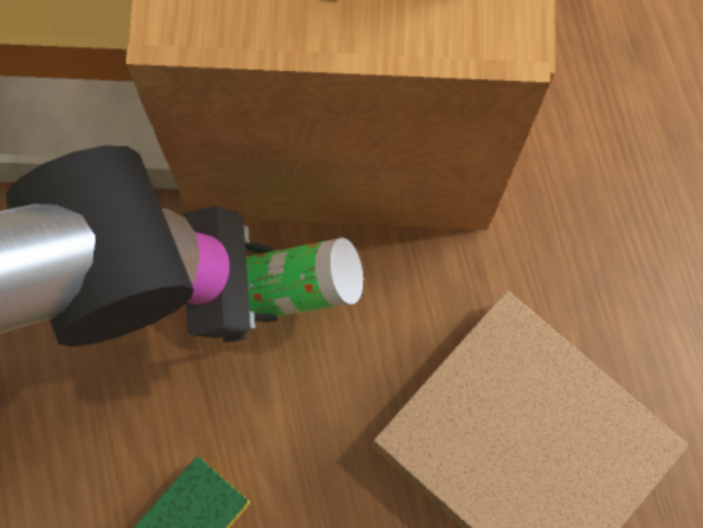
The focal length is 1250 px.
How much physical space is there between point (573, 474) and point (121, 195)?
19.41 inches

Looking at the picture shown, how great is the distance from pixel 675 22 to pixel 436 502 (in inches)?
21.95

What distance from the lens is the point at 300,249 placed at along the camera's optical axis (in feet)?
3.627

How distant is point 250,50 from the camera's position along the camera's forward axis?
87.8 cm

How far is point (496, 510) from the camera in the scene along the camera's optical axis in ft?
3.679

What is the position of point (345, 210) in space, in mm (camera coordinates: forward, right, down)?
(1203, -6, -51)

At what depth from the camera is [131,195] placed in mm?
906

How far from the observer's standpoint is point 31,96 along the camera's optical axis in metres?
1.261

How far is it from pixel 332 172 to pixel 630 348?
355 millimetres

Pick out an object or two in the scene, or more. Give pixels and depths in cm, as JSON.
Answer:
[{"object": "bottle", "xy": [304, 278], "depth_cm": 108.8}, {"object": "box", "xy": [530, 448], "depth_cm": 113.5}, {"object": "sponge", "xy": [188, 520], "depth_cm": 114.6}]

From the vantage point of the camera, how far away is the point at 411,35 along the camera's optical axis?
0.883 meters

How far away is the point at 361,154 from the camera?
1.043 m

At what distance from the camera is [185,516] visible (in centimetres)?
114.7

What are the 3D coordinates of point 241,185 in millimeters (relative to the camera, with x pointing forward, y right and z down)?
(1139, -100, -71)
